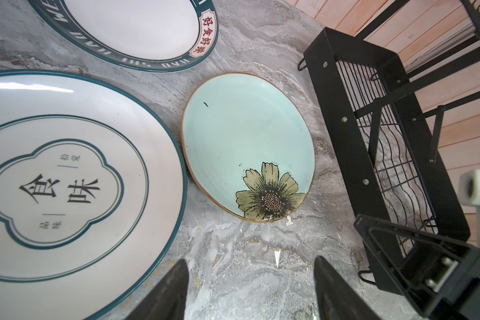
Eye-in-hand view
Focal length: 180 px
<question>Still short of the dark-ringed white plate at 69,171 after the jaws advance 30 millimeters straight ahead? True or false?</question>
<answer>True</answer>
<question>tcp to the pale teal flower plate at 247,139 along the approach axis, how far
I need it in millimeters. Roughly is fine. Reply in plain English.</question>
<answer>About 186 millimeters, forward only.</answer>
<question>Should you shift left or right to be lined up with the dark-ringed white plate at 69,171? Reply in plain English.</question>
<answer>Left!</answer>
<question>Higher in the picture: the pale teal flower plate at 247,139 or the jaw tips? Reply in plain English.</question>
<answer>The pale teal flower plate at 247,139 is higher in the picture.</answer>
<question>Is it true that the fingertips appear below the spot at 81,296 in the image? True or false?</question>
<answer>False.</answer>
